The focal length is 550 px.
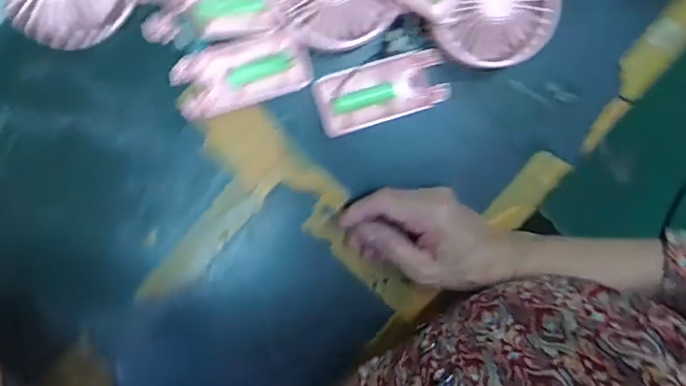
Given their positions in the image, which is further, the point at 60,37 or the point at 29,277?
the point at 29,277

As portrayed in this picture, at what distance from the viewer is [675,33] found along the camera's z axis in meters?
0.434

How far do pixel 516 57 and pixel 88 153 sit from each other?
0.331 m

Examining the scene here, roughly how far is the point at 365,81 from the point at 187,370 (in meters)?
0.276

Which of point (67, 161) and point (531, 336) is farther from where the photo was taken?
point (67, 161)

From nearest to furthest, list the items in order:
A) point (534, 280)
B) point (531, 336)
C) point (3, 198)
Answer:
point (531, 336) < point (534, 280) < point (3, 198)

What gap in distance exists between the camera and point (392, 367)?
37.2cm

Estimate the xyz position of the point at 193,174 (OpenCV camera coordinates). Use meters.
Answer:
(-0.116, -0.014, 0.429)

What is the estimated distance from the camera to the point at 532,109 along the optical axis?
0.444m

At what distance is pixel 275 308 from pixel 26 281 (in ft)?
0.638

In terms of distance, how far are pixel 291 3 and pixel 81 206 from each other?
0.225 m

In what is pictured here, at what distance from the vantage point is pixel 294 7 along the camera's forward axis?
0.377 metres

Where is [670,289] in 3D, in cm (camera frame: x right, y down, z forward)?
(22.5, 6.6, 37.8)

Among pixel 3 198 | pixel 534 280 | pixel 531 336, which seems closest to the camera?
pixel 531 336

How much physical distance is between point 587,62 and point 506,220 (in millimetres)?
141

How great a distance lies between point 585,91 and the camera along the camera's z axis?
0.438 metres

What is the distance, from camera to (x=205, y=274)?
0.442m

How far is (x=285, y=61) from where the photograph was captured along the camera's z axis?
413 mm

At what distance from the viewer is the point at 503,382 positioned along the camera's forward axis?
0.999 ft

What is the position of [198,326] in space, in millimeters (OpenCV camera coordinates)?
(-117, 108, 451)

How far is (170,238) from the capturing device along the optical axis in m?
0.436

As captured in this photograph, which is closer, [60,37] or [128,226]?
[60,37]

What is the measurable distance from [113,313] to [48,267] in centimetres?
6.2
